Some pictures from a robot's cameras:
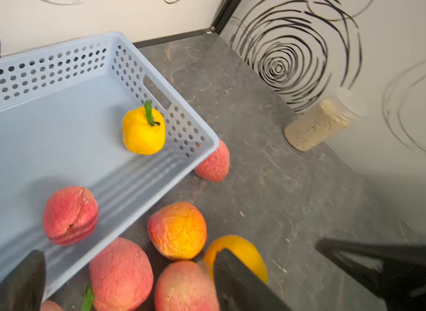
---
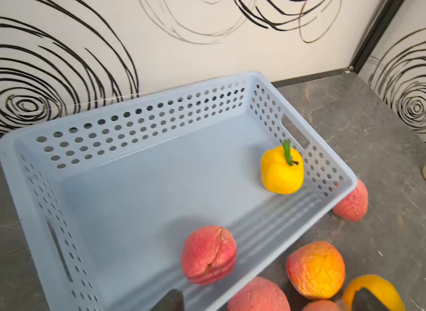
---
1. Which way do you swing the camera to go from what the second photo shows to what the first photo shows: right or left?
right
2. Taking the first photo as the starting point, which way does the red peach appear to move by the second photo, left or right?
right
